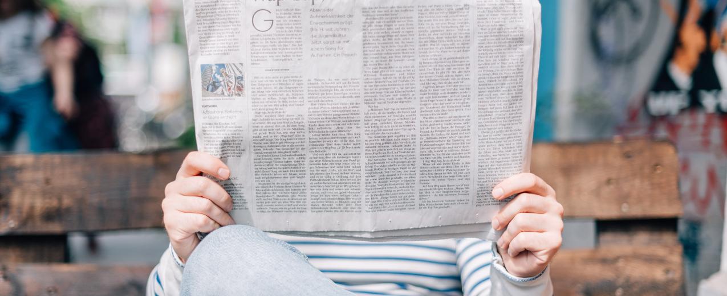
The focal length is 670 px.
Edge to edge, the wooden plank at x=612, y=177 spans 10.8 cm.
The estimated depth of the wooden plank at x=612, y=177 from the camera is 94.1 cm.
